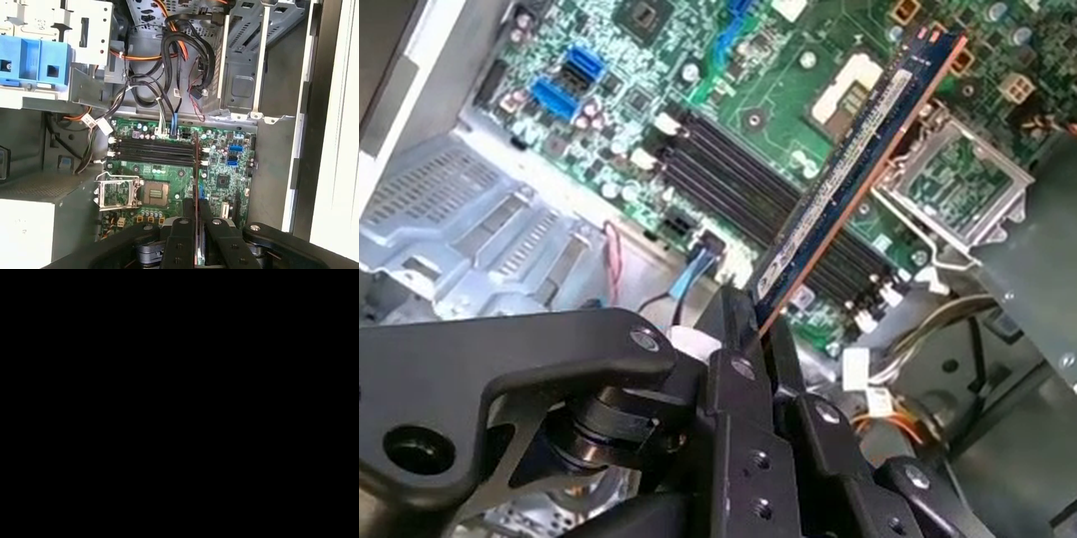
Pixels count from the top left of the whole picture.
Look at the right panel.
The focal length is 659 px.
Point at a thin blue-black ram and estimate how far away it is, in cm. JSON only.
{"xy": [861, 163], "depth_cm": 13.3}
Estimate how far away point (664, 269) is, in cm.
38.2
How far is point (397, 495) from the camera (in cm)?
6.2
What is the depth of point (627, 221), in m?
0.365
